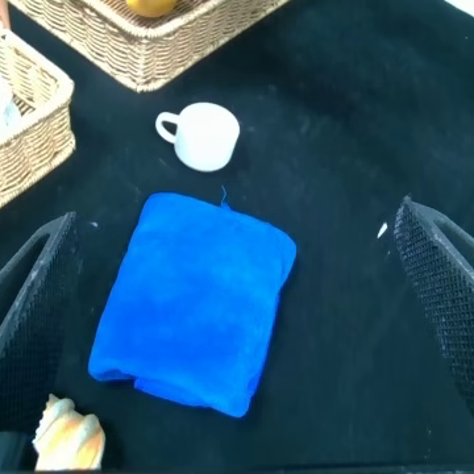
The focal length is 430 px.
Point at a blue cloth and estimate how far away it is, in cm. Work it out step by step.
Pixel: (190, 311)
Edges: (116, 280), (271, 325)
Apparent size = √((271 - 116)² + (325 - 280)²) = 161 px
True size ≈ 11.5 cm
Depth = focal length · true size / apparent size = 430 · 11.5 / 161 = 30.7 cm
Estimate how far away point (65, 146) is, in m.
0.37
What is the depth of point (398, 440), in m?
0.30
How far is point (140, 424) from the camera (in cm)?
27.5
